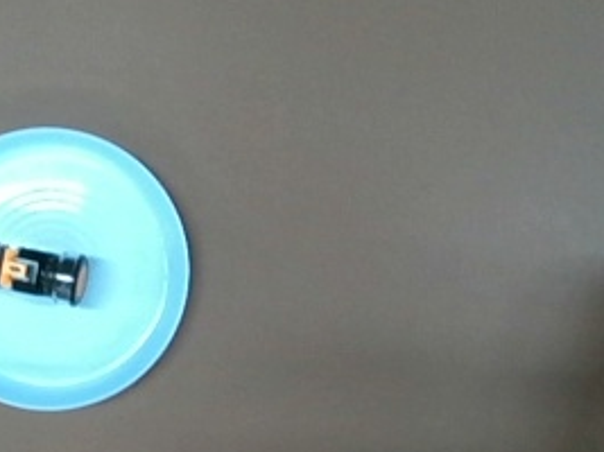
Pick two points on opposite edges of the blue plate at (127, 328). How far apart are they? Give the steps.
True size ~ 18.8 cm
Edge pixels: (48, 127), (48, 410)
Size in the image = 410 - 127 = 283 px
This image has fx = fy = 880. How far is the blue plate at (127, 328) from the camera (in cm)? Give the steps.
Depth = focal length * true size / size in the image = 880 * 18.8 / 283 = 58.5 cm
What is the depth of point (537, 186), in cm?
59.6
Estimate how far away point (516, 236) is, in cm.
59.8
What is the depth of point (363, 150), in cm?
59.4
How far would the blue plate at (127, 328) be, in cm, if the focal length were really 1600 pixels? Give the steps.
Depth = focal length * true size / size in the image = 1600 * 18.8 / 283 = 106.3 cm
